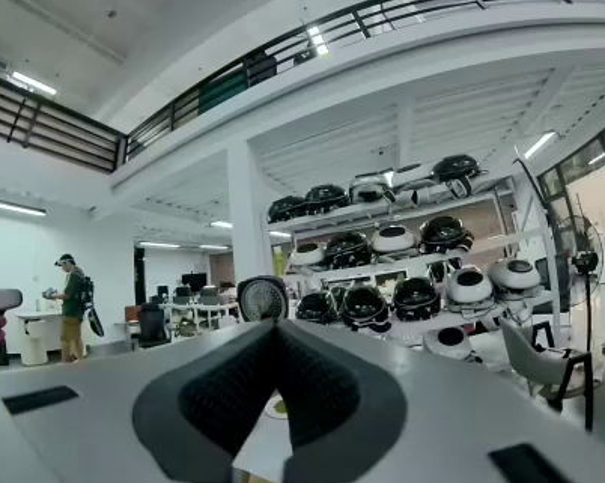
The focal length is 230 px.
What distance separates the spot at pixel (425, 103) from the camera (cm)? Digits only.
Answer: 201.8
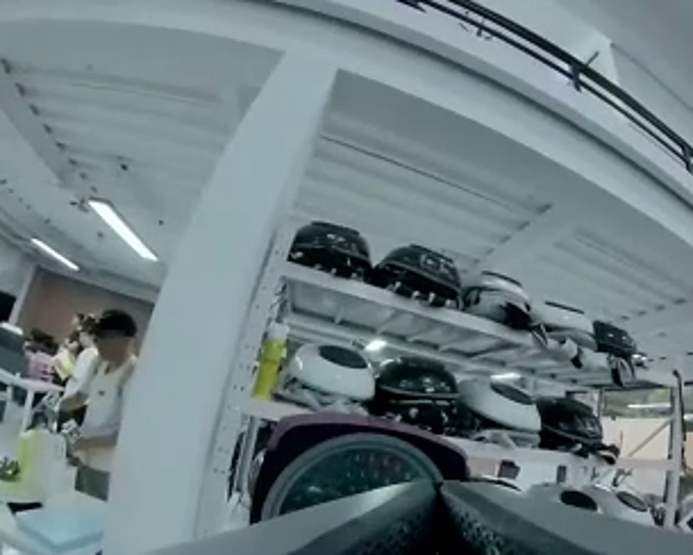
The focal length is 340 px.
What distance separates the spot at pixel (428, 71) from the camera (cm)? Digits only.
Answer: 134.1
